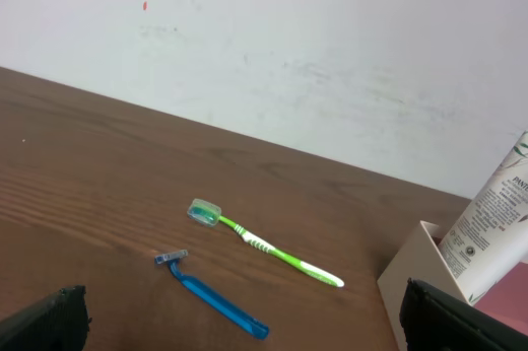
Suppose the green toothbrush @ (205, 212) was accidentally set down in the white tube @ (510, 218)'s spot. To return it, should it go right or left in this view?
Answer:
Left.
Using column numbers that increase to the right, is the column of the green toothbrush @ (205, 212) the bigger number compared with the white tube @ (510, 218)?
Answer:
No.
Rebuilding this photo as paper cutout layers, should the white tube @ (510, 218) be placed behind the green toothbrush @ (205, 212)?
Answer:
No.
